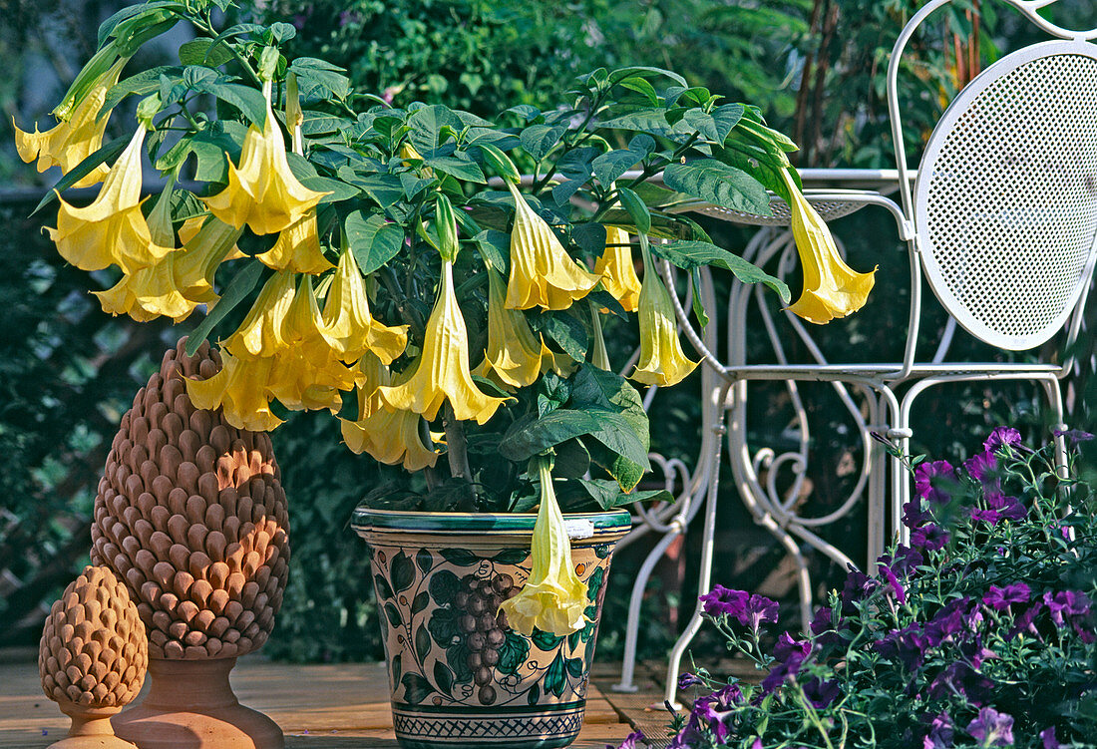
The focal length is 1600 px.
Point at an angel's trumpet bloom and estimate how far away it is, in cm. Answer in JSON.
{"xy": [549, 574], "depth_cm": 204.4}
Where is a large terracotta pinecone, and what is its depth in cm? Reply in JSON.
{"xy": [192, 519], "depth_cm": 213.7}
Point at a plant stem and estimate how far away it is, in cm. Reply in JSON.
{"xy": [456, 444], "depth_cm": 223.8}
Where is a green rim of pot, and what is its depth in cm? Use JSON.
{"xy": [475, 520], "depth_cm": 214.0}
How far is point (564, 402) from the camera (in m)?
2.156
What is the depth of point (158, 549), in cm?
212.5
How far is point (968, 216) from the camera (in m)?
2.403
